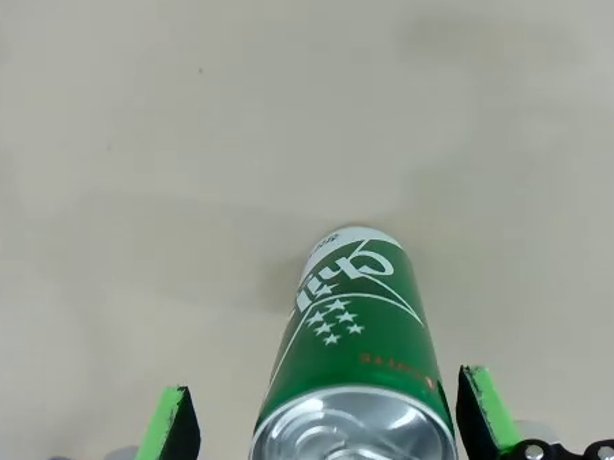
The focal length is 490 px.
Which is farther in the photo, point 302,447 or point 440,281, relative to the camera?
point 440,281

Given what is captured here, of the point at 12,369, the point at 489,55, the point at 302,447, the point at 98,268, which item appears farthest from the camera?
the point at 12,369

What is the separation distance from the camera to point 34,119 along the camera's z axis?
0.233 metres

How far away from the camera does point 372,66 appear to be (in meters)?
0.211

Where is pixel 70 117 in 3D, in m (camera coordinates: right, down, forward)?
(-0.123, -0.058, 0.232)

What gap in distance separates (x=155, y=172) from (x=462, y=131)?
14.8 centimetres

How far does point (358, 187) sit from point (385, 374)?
0.117 m

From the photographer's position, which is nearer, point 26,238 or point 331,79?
point 331,79

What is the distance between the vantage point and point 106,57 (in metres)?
0.221

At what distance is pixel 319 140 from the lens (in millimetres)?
223

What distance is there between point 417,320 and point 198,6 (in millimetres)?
168

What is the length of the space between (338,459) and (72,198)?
0.199m

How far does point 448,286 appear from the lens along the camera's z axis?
23.7 centimetres

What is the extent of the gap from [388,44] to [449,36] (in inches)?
1.11

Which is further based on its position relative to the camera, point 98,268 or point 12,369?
point 12,369

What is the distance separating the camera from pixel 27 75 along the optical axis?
0.227 m

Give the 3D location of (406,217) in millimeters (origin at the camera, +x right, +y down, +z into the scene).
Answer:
(47, -6, 229)

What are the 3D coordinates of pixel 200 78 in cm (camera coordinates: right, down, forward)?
(-5.0, -7.1, 22.0)

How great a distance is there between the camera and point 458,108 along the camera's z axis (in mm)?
212

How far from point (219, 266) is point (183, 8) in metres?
0.128

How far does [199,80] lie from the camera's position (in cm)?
22.0

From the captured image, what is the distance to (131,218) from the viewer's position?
0.244 meters

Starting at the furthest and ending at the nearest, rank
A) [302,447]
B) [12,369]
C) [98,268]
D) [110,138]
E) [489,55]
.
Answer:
[12,369] → [98,268] → [110,138] → [489,55] → [302,447]
